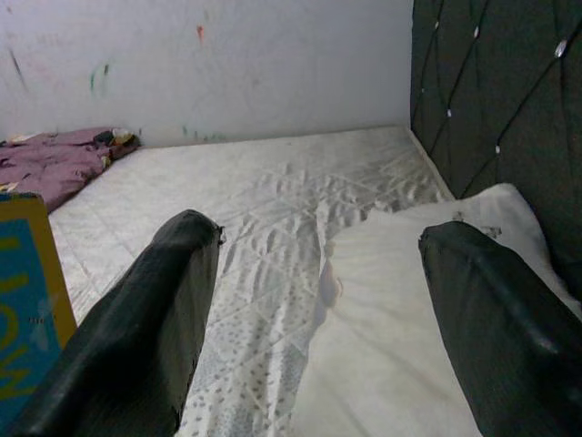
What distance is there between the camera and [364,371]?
342 mm

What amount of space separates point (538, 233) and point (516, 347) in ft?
1.66

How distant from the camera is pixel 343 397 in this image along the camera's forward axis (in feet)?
1.11

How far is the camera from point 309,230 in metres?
0.81

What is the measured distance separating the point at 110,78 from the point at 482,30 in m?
1.24

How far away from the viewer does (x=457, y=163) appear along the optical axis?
0.82 m

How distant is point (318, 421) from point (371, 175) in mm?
749

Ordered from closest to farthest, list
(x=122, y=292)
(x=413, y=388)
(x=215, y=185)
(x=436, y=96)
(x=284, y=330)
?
1. (x=122, y=292)
2. (x=413, y=388)
3. (x=284, y=330)
4. (x=436, y=96)
5. (x=215, y=185)

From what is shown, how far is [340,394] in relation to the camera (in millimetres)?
340

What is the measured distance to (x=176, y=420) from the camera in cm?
7.3

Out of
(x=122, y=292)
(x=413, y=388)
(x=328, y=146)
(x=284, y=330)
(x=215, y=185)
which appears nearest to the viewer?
(x=122, y=292)

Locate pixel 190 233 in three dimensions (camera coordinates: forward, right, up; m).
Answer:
(0.084, -0.023, -0.004)

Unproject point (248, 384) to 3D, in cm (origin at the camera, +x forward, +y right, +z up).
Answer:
(51.1, -6.3, -23.8)

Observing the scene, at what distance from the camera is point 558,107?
17.77 inches

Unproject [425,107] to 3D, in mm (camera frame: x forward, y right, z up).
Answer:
(1052, 376, 304)

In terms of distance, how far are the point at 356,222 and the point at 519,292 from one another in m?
0.76

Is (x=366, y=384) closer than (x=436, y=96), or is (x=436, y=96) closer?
(x=366, y=384)

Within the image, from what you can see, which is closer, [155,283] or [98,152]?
[155,283]

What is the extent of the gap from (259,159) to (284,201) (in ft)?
1.02

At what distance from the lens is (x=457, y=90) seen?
0.78 metres

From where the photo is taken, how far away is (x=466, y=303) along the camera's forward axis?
80 millimetres

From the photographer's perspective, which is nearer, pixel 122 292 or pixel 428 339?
pixel 122 292

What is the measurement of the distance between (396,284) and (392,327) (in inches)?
2.46
